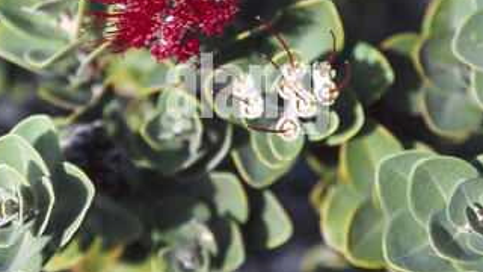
- measured depth of the point at (470,239) (cm): 27
- range to the point at (11,188) (cm): 26
- the leaf rosette at pixel (11,209) depth estimate (cm): 26
- distance from the leaf rosette at pixel (11,209) to the green leaf at pixel (68,201) (cm): 2
- Distance (the point at (470,239), the point at (11,188)) (cm): 17
- measured depth of the green leaf at pixel (68,201) (cm): 27
- the point at (325,29) depth estimate (cm): 29
- the point at (227,47) observed depth (cm): 30
